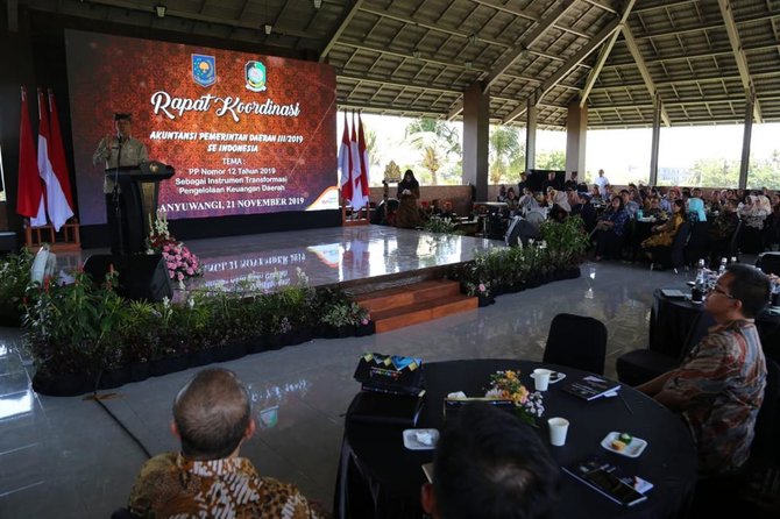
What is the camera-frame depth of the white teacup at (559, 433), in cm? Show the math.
Opposite edges: (558, 416), (558, 446)
True span across the line of sight: about 10.1 cm
Span in the image = 446 - 416 = 30 px
Focal length: about 530 px
Depth = focal length * true span / span in the image = 530 * 10.1 / 30 = 178.4 cm
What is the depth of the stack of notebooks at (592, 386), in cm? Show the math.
Opposite edges: (564, 390), (620, 385)
True span across the line of sight: about 23.5 cm
Span in the image = sqrt((620 - 564)^2 + (390 - 385)^2) = 56 px
Depth = focal length * true span / span in the image = 530 * 23.5 / 56 = 222.4 cm
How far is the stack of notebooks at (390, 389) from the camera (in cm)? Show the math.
Opposite edges: (348, 406), (422, 406)
True span across the line of sight: about 29.1 cm
Span in the image = 422 - 348 = 74 px
Depth = focal length * true span / span in the image = 530 * 29.1 / 74 = 208.4 cm
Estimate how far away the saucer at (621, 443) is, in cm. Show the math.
Opposite edges: (603, 437), (644, 451)
True span across the line of sight: about 14.2 cm
Span in the image = sqrt((644 - 603)^2 + (451 - 437)^2) = 43 px
Depth = focal length * true span / span in the image = 530 * 14.2 / 43 = 175.0 cm
